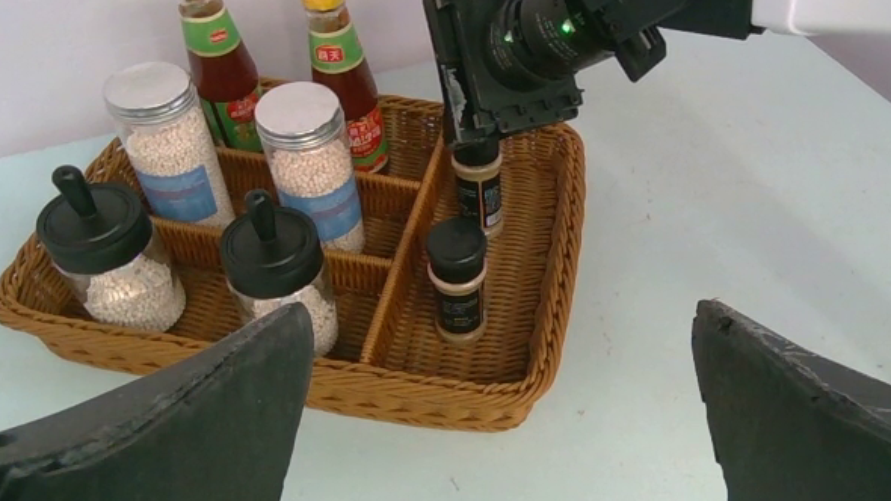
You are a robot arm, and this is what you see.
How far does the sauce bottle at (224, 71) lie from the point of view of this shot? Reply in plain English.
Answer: Maybe 0.528 meters.
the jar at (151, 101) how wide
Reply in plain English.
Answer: Roughly 0.058 meters.
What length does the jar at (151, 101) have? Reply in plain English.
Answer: It measures roughly 0.124 meters.
